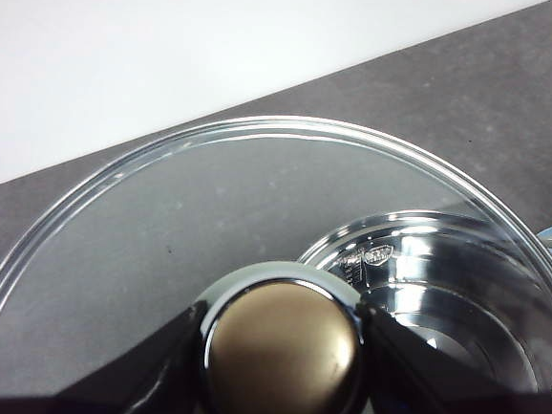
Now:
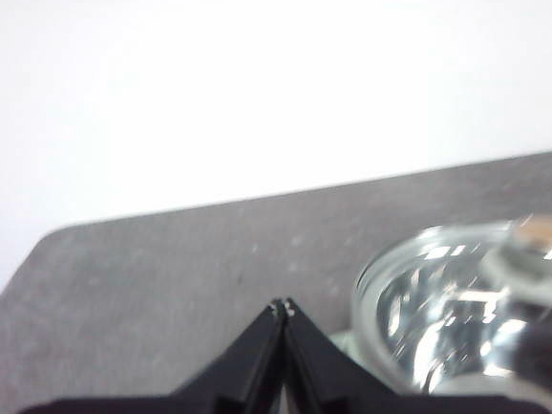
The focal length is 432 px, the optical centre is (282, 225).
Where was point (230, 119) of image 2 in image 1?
[122, 55]
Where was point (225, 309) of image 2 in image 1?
[160, 287]
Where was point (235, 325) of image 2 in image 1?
[172, 305]
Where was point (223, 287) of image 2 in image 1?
[155, 260]
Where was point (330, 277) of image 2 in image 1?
[258, 234]
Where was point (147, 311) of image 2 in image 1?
[82, 300]
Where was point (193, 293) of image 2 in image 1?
[125, 271]
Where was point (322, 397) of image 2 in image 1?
on the gripper
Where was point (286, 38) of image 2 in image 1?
out of view
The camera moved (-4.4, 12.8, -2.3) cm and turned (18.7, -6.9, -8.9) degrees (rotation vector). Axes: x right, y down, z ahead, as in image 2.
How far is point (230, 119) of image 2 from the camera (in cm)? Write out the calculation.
Same point in image 1: (122, 55)
Lens distortion: small
With the camera's turn undone = (122, 55) rotated by (-18.7, 6.9, 8.9) degrees = (203, 190)
Shift in y = 190 - 119 = 71 px
Pixels from centre = 190 - 225 = -35 px
Depth = (focal length * move down - pixels from centre * move ahead) / shift = (432 * 12.8 - (-35) * (-2.3)) / 71 = (5529.6 - 80.5) / 71 = 5449.1 / 71 = 76.7 cm
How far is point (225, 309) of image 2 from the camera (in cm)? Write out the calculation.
Same point in image 1: (160, 287)
Lens distortion: small
With the camera's turn undone = (160, 287) rotated by (-18.7, 6.9, 8.9) degrees = (186, 421)
Shift in y = 421 - 309 = 112 px
Pixels from centre = 421 - 225 = 196 px
Depth = (focal length * move down - pixels from centre * move ahead) / shift = (432 * 12.8 - 196 * (-2.3)) / 112 = (5529.6 - (-450.8)) / 112 = 5980.4 / 112 = 53.4 cm
